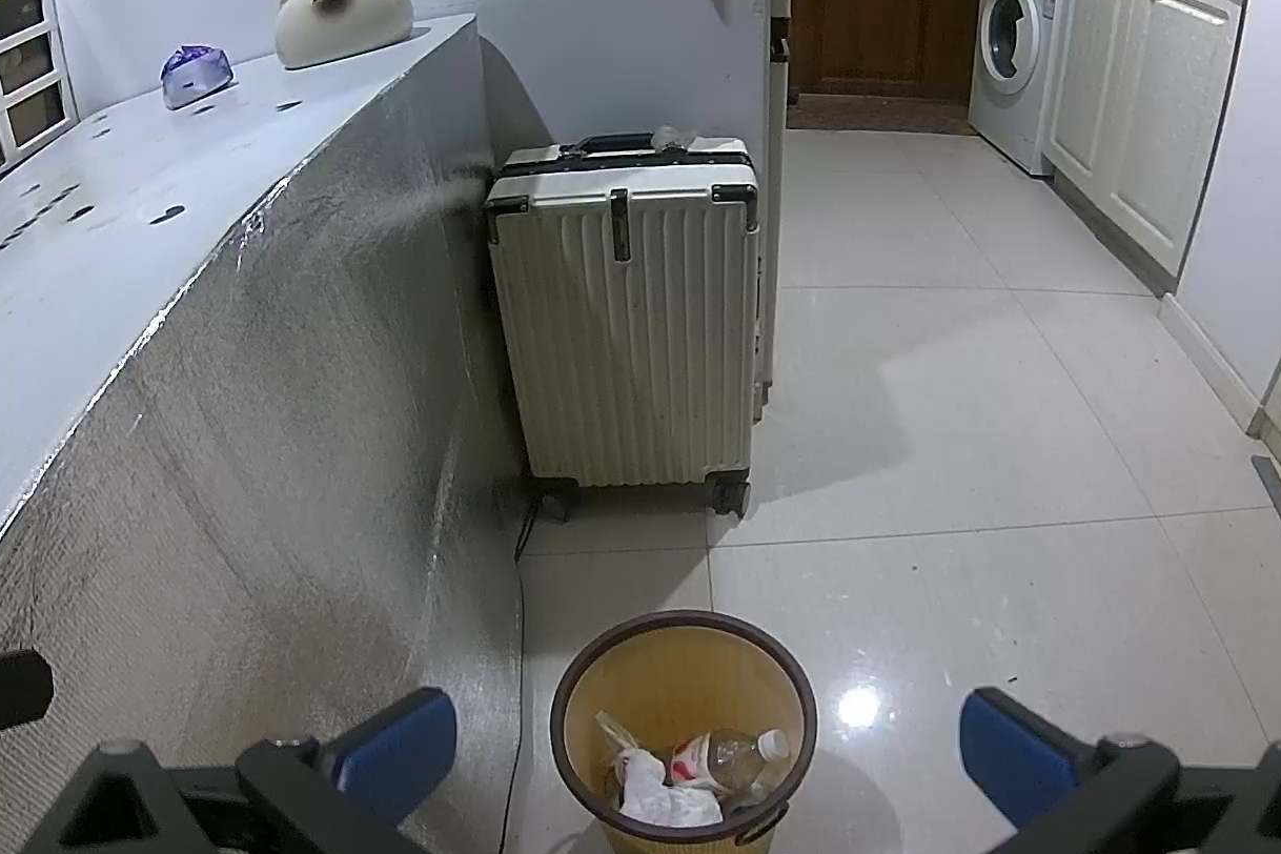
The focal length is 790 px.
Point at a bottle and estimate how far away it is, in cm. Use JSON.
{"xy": [724, 761], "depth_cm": 77.5}
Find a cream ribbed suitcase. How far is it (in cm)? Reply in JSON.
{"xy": [624, 248], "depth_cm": 92.9}
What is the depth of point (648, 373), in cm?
106.4
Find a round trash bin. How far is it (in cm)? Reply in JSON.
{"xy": [676, 675], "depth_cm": 81.5}
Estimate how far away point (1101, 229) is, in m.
2.015
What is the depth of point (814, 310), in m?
1.705
